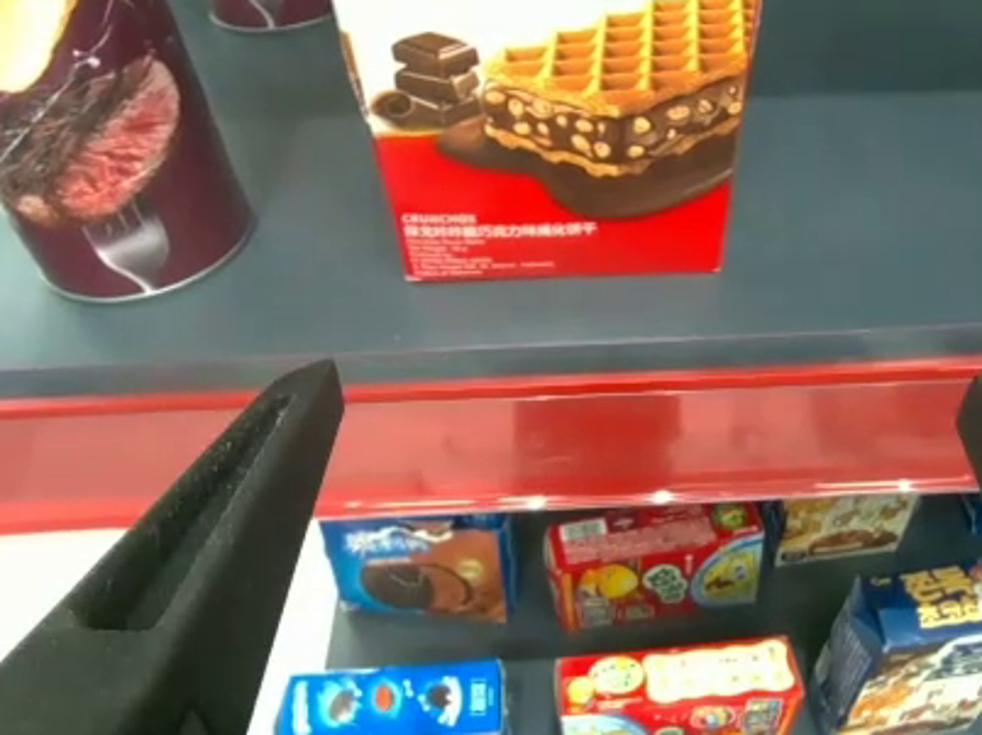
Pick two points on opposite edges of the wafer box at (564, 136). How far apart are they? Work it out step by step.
Real size ≈ 9.6 cm
Edge pixels: (374, 136), (738, 136)
Apparent size = 738 - 374 = 364 px
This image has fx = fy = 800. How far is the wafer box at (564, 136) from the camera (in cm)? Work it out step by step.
Distance = focal length * real size / apparent size = 800 * 9.6 / 364 = 21.1 cm
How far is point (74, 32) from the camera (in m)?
0.19
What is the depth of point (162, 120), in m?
0.22
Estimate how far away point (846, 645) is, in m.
0.48
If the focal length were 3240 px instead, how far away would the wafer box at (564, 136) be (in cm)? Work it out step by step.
Distance = focal length * real size / apparent size = 3240 * 9.6 / 364 = 85.5 cm
